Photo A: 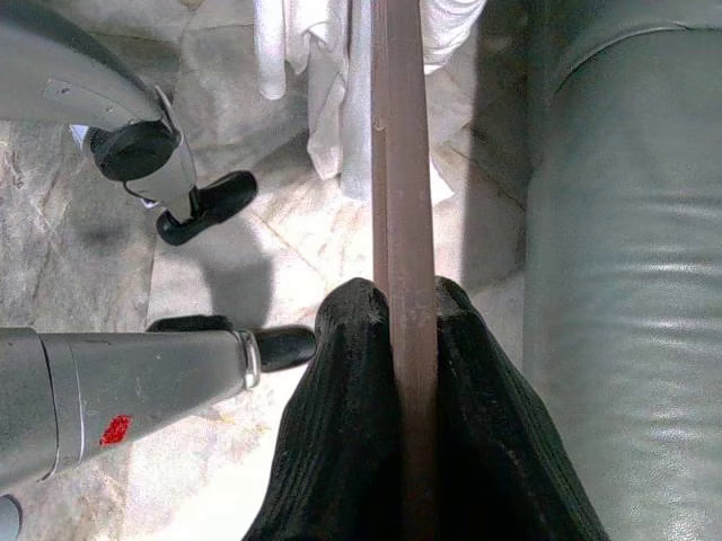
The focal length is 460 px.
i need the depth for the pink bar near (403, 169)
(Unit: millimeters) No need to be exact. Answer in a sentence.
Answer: The pink bar near (403, 169) sits about 79 millimetres away.
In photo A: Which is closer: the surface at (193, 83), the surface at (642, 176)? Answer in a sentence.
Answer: Pretty sure it's the surface at (642, 176).
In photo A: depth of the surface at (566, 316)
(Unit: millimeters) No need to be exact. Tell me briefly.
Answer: Roughly 394 millimetres from the viewpoint.
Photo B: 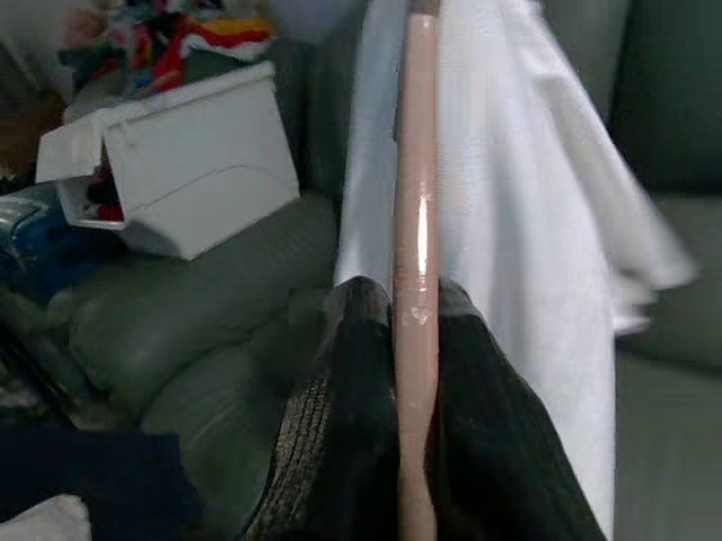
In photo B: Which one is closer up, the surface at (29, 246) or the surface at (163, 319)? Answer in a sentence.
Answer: I'd say the surface at (163, 319).
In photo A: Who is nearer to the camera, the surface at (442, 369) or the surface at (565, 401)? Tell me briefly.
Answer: The surface at (442, 369), I think.
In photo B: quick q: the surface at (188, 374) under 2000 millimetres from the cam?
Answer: Yes.
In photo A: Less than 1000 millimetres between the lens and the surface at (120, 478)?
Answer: Yes.
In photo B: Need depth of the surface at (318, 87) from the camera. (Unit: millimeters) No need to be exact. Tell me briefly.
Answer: Close to 954 millimetres.
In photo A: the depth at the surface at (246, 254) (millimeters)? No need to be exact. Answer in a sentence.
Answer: Its depth is about 749 millimetres.
